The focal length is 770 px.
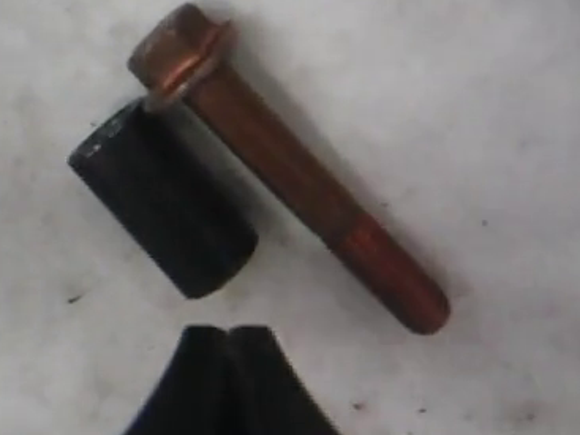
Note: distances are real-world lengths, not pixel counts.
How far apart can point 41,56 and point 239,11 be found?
0.127ft

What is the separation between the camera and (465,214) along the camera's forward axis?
0.145 metres

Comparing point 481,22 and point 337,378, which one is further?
point 337,378

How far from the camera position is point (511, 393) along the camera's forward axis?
163mm

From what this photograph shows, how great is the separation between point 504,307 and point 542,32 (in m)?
0.054

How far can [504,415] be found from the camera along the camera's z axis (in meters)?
0.166

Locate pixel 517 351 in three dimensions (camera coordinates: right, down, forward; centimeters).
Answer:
(4.4, 2.6, 15.8)

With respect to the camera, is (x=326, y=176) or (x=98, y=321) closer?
(x=326, y=176)

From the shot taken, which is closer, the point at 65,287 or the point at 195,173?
the point at 195,173

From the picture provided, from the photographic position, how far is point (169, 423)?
0.088m

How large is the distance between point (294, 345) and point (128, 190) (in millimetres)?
53

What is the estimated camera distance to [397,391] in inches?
6.58

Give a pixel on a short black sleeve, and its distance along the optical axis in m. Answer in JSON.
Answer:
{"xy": [166, 201], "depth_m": 0.135}

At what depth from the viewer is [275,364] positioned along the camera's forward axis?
103mm

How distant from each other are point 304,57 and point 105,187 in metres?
0.042

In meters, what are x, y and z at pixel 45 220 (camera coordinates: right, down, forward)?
(-0.051, 0.001, 0.158)

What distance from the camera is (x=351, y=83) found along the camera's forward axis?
5.32 inches

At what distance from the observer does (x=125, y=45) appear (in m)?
0.137

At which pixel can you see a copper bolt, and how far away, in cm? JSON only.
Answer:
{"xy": [277, 170], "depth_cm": 13.2}
